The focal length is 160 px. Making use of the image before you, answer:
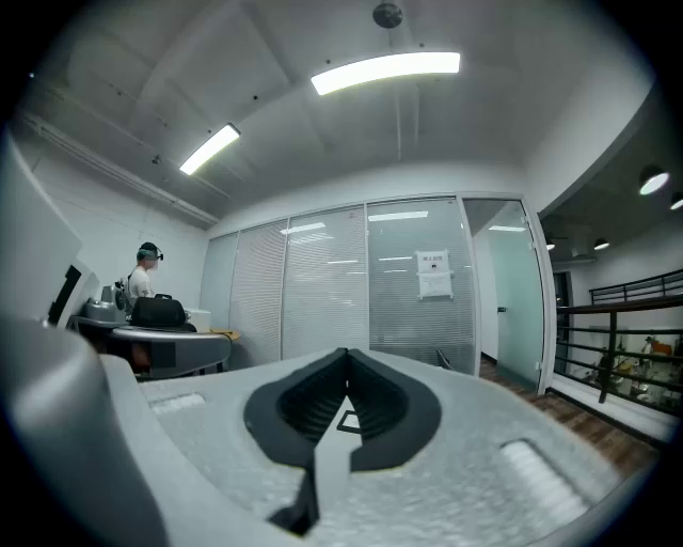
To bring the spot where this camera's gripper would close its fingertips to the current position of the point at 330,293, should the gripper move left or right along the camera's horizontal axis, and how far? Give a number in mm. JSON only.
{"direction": "left", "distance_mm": 161}

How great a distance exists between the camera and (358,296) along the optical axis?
5.681 ft

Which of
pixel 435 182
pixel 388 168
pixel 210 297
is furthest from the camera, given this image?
pixel 210 297

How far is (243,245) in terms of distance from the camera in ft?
8.059

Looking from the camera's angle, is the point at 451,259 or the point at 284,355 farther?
the point at 284,355

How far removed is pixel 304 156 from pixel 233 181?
1.684 m

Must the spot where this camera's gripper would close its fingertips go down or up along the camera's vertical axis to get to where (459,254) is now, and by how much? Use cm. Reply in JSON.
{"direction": "up", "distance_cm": 20.6}

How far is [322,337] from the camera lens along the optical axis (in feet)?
5.753

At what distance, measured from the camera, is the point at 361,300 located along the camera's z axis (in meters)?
1.711

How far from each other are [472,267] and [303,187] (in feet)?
8.099

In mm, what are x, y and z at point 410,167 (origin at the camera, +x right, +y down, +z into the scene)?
(862, -1347, 1845)

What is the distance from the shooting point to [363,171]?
2.033 metres

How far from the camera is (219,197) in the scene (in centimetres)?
303.8

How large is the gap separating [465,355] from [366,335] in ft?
3.474

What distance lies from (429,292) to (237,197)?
12.225ft

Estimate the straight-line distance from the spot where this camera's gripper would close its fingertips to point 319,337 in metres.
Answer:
1.832

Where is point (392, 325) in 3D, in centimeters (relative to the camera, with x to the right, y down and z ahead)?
(48.4, 57.5, 157.4)

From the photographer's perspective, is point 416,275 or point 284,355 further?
point 284,355

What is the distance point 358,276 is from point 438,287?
854 millimetres

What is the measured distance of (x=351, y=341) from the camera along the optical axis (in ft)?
5.418

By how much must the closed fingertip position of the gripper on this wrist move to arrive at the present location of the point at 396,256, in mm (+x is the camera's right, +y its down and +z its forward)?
(563, -186, 1591)

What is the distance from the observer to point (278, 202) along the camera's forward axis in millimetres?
2384

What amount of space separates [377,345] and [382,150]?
2561 mm

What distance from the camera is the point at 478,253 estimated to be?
1.578 meters

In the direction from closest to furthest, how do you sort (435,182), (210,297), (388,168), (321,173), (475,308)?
1. (475,308)
2. (435,182)
3. (388,168)
4. (321,173)
5. (210,297)

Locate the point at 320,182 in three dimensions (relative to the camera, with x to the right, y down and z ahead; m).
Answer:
(-0.358, -1.286, 2.207)

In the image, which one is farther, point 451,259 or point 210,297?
point 210,297
